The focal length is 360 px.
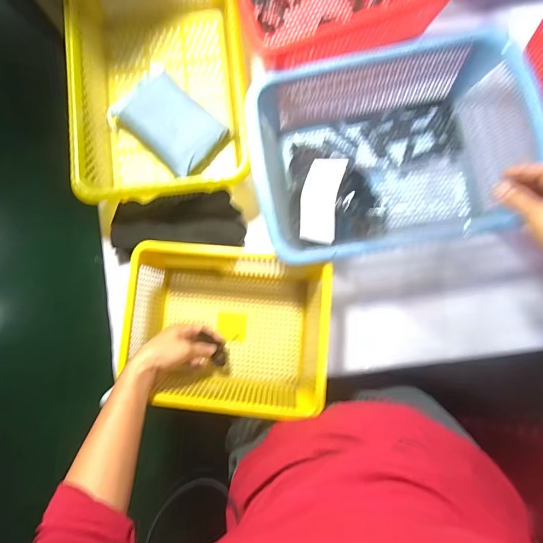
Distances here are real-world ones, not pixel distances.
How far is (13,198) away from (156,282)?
1434 mm

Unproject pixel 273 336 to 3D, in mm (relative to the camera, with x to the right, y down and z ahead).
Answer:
(2, 98, 549)

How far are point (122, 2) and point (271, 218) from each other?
469mm

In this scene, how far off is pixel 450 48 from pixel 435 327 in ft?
1.26

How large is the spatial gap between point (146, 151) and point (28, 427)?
1.52 m

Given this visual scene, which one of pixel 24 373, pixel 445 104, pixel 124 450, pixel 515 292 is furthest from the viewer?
pixel 24 373

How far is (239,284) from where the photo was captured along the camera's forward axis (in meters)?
0.56

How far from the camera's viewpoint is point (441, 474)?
333mm

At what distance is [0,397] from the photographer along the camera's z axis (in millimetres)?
1418

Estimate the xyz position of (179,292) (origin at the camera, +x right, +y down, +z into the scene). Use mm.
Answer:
(-146, 34, 561)

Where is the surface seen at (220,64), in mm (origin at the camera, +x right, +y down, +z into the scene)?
(-87, -347, 610)

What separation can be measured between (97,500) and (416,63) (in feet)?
2.13

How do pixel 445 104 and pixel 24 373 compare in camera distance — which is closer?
pixel 445 104

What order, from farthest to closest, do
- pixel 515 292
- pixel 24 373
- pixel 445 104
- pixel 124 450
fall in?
pixel 24 373 → pixel 445 104 → pixel 515 292 → pixel 124 450

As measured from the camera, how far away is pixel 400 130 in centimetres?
58.4

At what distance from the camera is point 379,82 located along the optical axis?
539mm

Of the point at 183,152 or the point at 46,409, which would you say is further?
the point at 46,409

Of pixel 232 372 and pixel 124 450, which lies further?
pixel 232 372

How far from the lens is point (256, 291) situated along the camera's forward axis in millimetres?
566

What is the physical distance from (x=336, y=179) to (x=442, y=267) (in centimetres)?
21.5

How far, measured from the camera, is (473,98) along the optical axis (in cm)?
54.9

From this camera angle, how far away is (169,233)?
541mm

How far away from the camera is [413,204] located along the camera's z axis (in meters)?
0.57
